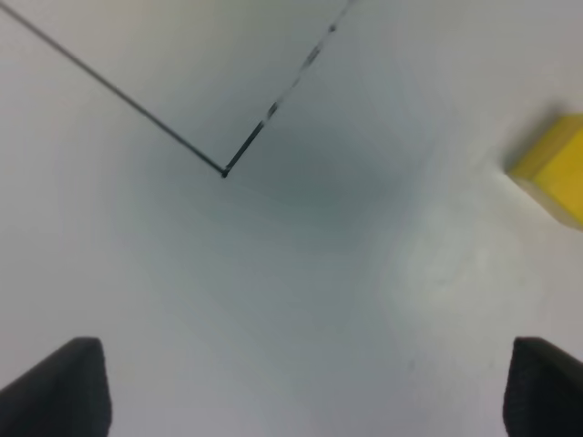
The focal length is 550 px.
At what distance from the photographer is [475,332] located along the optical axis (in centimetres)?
30.8

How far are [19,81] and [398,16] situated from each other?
0.679ft

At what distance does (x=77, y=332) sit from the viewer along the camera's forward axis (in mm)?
331

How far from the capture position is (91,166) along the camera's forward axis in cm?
31.1

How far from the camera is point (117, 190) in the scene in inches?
12.31

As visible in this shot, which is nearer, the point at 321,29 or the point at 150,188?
the point at 321,29

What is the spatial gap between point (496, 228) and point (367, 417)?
13.1 centimetres

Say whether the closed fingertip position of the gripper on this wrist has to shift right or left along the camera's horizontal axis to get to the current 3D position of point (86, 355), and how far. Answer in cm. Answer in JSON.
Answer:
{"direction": "left", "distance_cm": 4.5}

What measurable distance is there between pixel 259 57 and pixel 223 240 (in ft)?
0.333

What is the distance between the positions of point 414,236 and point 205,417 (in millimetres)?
164

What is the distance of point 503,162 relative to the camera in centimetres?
28.9

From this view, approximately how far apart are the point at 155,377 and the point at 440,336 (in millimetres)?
168

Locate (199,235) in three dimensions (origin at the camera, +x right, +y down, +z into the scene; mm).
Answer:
(-55, 8, 313)

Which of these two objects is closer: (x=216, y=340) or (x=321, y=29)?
(x=321, y=29)

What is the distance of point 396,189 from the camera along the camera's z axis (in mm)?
297

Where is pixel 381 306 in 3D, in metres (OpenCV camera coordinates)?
(0.047, 0.047, 0.310)

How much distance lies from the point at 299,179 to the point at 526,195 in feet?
0.393

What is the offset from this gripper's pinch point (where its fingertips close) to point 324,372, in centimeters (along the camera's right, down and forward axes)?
(1.3, 5.7, 19.7)

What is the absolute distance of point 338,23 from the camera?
0.284 metres

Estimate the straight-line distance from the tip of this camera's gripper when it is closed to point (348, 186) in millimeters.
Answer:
184

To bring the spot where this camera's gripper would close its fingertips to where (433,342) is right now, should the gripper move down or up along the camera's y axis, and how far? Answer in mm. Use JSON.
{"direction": "down", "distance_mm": 38}

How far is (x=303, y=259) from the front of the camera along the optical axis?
0.310 metres

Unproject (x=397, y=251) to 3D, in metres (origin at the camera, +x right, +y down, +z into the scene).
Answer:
(0.056, 0.016, 0.304)

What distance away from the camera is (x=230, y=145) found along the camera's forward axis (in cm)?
30.2

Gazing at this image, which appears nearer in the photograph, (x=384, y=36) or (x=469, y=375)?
(x=384, y=36)
